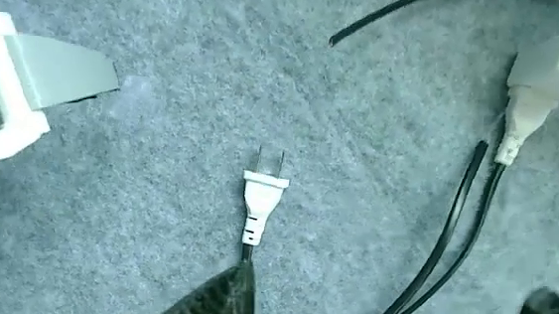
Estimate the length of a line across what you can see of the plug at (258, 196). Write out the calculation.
Physical size: about 2.0 cm
Edges: (244, 196), (280, 197)
Size in the image = sqrt((280 - 244)^2 + (197 - 196)^2) = 36 px
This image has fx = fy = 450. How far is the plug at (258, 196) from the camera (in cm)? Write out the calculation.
Depth = focal length * physical size / size in the image = 450 * 2.0 / 36 = 25.0 cm
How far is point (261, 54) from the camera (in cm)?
25.7
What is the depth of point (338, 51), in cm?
25.8
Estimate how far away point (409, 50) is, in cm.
25.8
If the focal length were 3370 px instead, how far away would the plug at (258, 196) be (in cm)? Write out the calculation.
Depth = focal length * physical size / size in the image = 3370 * 2.0 / 36 = 187.2 cm
